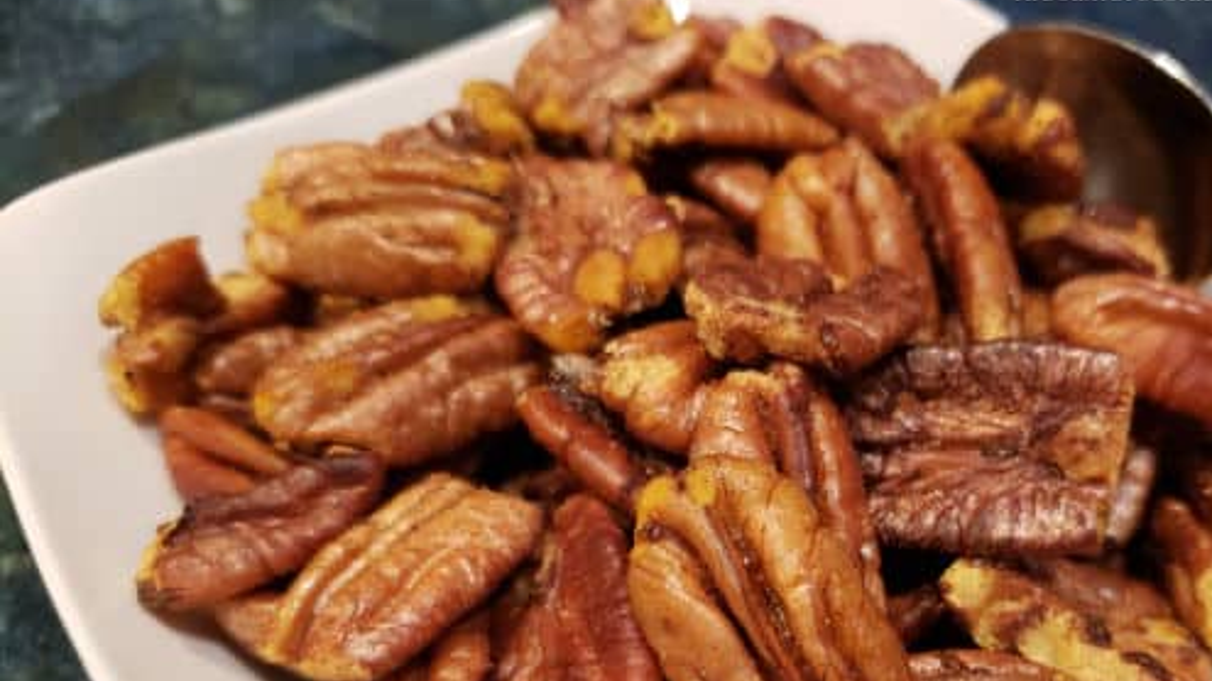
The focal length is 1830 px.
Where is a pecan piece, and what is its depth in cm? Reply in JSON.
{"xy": [388, 584], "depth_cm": 15.8}
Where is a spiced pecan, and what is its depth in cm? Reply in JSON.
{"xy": [777, 650], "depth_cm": 14.7}
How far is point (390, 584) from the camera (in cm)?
15.8
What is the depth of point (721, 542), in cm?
14.7
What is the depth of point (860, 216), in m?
0.185
